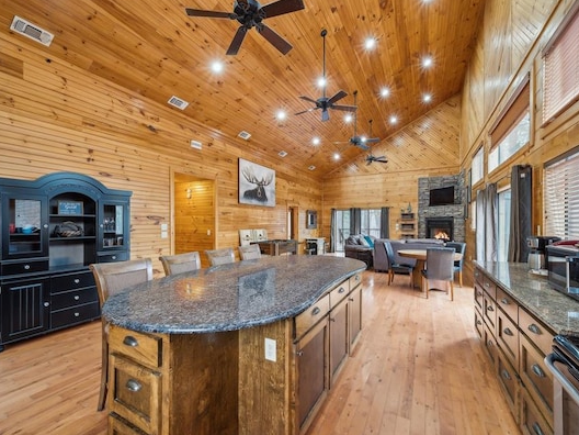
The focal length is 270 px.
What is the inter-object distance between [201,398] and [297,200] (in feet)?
27.9

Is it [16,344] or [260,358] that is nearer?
[260,358]

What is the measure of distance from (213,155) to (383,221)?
6896mm

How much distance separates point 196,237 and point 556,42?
21.2 ft

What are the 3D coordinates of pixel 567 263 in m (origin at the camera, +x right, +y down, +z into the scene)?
(1.74, 0.28, 1.64)

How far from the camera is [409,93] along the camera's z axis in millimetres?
7534

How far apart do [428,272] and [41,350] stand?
544 centimetres

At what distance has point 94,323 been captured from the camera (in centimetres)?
370

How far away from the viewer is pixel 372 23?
4496 millimetres

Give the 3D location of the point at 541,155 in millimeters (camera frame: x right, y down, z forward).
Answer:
(2683, -660, 2785)

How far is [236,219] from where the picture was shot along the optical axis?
22.3ft

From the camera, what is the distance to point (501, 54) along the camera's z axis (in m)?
4.08

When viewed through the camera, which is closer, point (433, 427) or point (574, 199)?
point (433, 427)

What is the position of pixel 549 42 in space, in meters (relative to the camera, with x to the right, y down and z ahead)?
(2.53, -1.70, 2.52)

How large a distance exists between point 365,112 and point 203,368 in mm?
7750

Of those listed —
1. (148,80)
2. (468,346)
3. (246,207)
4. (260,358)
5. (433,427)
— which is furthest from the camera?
(246,207)

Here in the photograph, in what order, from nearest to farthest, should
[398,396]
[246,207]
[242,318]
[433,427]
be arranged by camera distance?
[242,318] < [433,427] < [398,396] < [246,207]

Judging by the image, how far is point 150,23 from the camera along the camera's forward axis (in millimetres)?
3397

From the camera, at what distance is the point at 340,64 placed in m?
5.21

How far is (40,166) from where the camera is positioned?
3.44 meters

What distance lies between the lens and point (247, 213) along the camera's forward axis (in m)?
7.19

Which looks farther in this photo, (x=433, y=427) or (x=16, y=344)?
(x=16, y=344)

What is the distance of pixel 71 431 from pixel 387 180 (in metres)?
10.3
